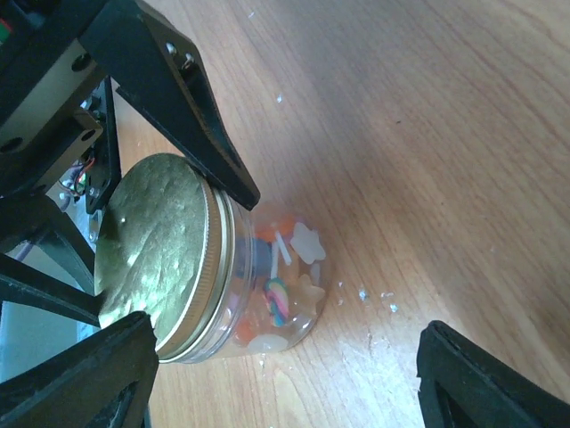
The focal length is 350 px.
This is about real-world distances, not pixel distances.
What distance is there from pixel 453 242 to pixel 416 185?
0.029 m

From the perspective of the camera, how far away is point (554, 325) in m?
0.110

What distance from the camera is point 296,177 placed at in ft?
0.655

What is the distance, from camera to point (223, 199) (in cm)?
13.1

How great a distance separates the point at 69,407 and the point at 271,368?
0.136 metres

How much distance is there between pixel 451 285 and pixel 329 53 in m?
0.143

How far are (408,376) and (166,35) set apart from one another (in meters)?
0.160

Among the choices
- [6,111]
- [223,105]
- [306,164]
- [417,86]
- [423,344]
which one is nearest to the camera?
[423,344]

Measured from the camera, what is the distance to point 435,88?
0.153 m

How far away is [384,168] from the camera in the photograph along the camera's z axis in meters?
0.163

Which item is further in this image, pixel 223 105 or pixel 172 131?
pixel 223 105

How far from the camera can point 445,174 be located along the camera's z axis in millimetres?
143

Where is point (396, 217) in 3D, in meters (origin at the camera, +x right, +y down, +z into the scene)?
(0.049, 0.002, 0.154)

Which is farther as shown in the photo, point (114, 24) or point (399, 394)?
point (399, 394)

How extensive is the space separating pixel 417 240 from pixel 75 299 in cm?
14.7

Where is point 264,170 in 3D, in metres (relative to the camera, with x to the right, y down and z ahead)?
(-0.013, -0.027, 0.219)

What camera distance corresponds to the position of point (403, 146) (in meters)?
0.158

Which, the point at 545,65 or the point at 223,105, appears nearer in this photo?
the point at 545,65

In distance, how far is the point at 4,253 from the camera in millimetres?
148

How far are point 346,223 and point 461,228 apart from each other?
5.3 centimetres

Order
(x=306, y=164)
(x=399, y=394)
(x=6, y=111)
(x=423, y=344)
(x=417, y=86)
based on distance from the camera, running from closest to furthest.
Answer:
(x=423, y=344), (x=6, y=111), (x=399, y=394), (x=417, y=86), (x=306, y=164)

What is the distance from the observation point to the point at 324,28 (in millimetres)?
208

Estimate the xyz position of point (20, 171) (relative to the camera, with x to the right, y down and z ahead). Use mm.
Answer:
(-120, -19, 157)
